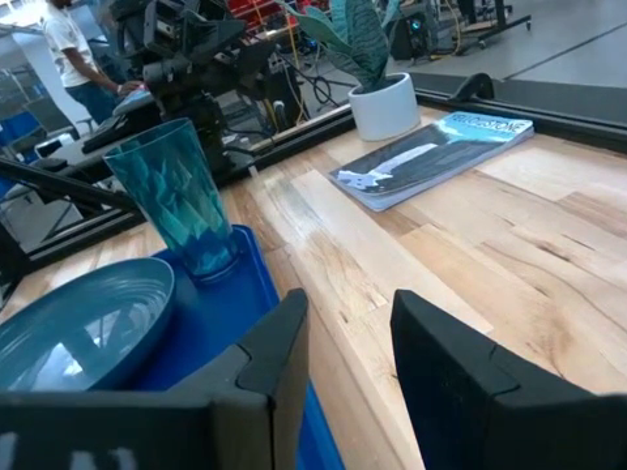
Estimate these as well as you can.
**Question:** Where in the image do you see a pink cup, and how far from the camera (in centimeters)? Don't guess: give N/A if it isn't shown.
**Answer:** N/A

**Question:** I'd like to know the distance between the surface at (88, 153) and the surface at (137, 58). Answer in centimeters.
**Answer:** Just about 55.7 centimetres.

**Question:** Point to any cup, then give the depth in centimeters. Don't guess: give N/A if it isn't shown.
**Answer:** (178, 196), 39.3 centimetres

